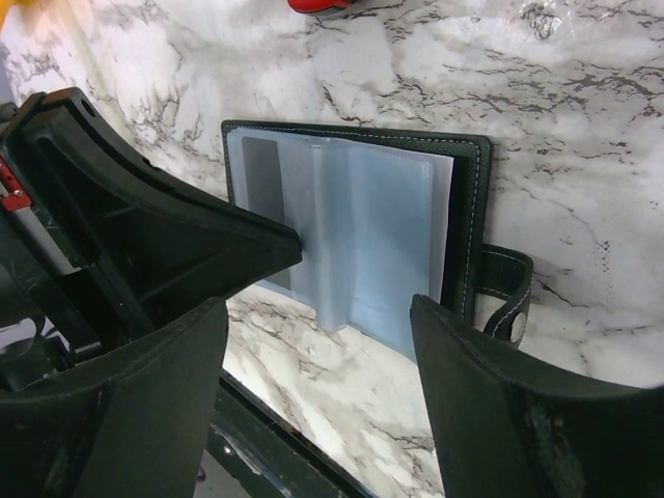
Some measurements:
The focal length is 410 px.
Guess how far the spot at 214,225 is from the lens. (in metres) 0.180 m
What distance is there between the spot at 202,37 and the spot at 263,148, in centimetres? 8.1 cm
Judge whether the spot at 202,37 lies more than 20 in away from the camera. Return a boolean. false
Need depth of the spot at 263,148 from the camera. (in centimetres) 21.1 cm
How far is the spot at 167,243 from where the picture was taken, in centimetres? 17.5 cm
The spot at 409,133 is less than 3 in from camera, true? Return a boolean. false
